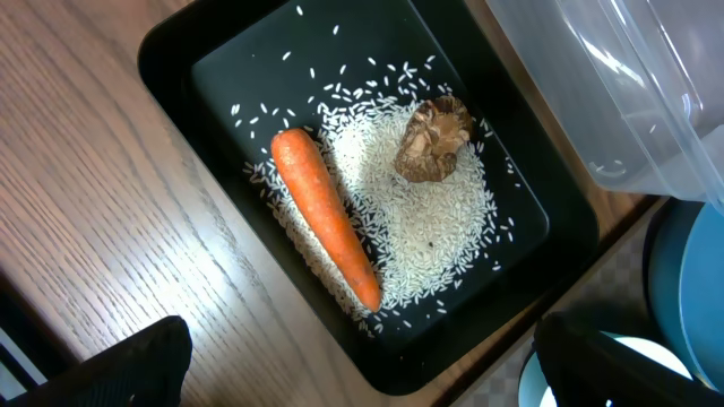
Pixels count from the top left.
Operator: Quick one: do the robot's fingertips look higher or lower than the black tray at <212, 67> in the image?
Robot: lower
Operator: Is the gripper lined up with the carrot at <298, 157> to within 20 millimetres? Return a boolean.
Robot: false
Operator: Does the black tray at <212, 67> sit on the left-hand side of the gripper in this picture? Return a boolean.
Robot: true
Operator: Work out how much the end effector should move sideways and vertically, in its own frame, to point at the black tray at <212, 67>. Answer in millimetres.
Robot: 102 millimetres left / 47 millimetres up
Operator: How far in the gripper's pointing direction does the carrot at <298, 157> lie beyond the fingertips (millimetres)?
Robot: about 144 millimetres
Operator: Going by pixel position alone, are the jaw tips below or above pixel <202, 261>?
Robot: below
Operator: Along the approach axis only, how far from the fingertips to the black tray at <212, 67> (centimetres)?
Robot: about 18.9 centimetres
